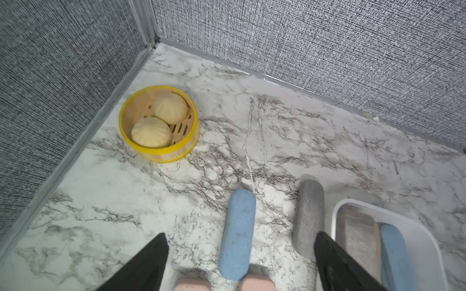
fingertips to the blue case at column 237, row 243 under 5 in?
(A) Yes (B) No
(B)

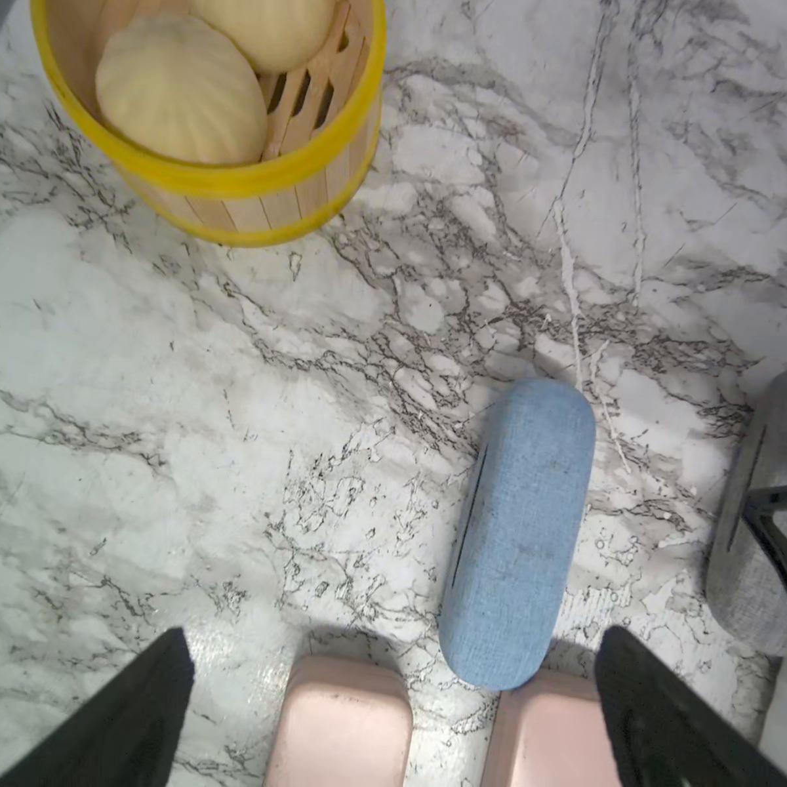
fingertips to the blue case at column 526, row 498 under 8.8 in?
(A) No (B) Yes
(B)

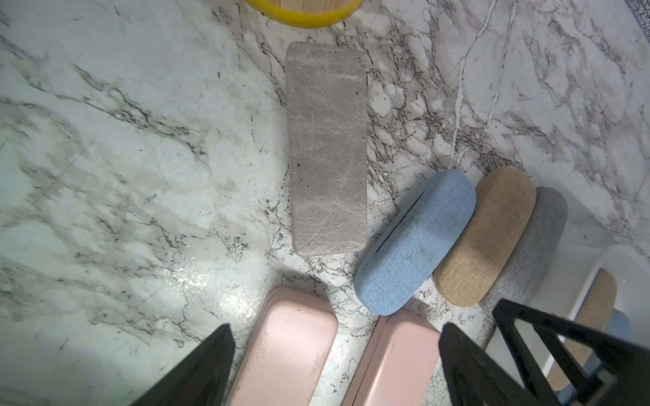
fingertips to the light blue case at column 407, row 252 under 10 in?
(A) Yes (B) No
(A)

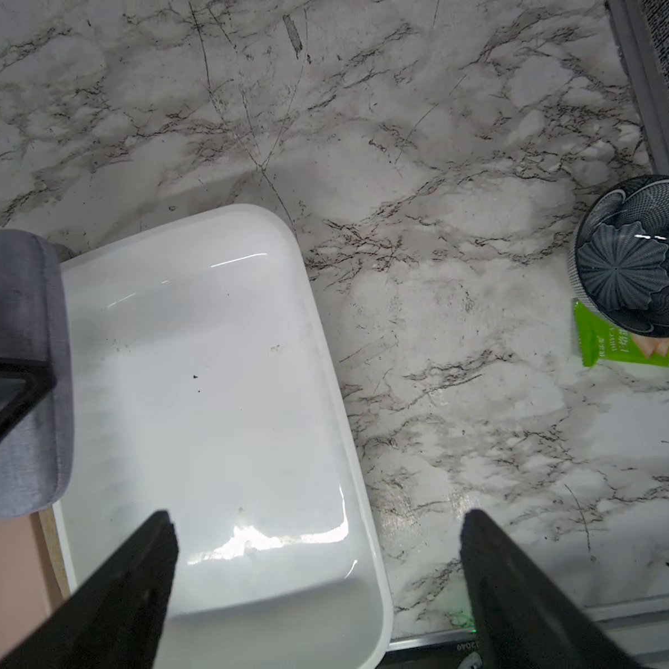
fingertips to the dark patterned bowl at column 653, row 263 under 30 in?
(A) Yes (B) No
(A)

